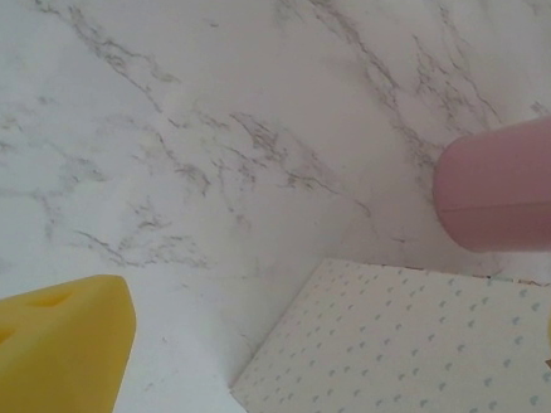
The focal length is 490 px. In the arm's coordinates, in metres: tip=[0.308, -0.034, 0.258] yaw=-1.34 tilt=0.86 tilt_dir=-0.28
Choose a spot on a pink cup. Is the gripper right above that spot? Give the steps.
Pink cup: at (517, 188)
Going straight down, the gripper lands at: (150, 268)
Error right in the image ≈ 0.225 m
Error up in the image ≈ 0.059 m
Image right, in the arm's axes = (cos(yaw), sin(yaw)) = (cos(-1.34), sin(-1.34)) = (0.229, -0.973)
Image up, in the arm's axes = (-sin(yaw), cos(yaw)) = (0.973, 0.229)
Move = error right × image right + error up × image up = 0.225 × (0.229, -0.973) + 0.059 × (0.973, 0.229) = (0.109, -0.205) m
Goal = tip + move = (0.308, -0.034) + (0.109, -0.205) = (0.417, -0.239) m
Length of the move = √(0.109² + (-0.205)²) = 0.232 m
Lined up (within 0.02 m)? 0.232 ≥ 0.02, so no
